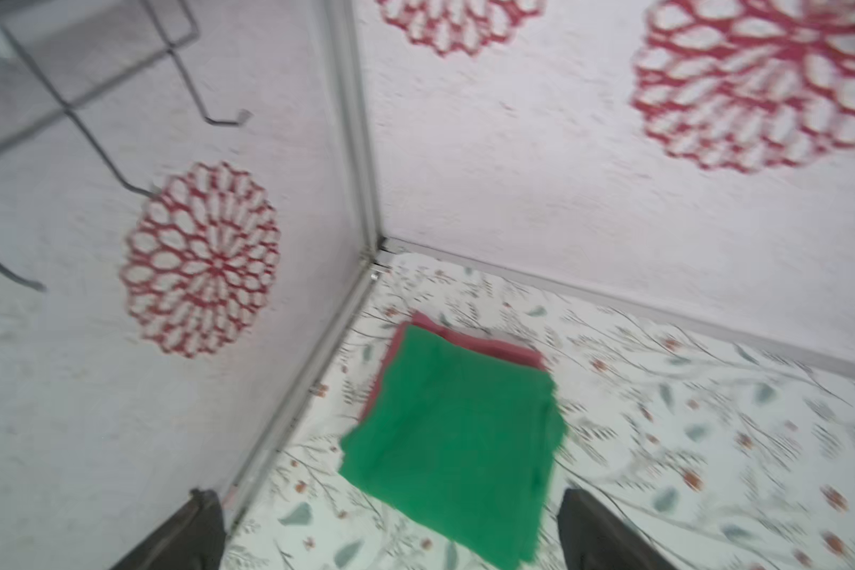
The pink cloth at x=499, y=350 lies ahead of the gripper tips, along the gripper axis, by 277 mm.
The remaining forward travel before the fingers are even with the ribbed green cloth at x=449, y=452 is 172 mm.
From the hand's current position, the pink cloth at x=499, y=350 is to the right.
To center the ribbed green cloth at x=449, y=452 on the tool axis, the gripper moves 50 mm to the right and 167 mm down.
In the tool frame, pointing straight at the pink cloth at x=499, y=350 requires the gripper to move down.
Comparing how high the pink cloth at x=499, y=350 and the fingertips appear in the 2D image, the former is higher.
